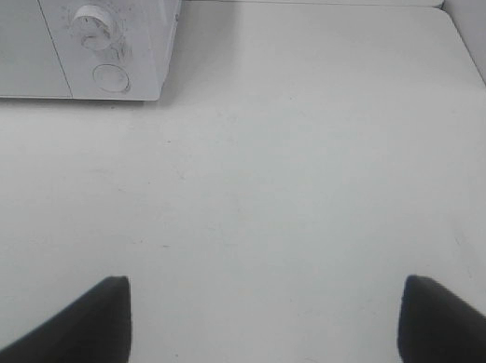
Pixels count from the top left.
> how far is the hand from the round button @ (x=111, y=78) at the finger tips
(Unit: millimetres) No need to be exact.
427
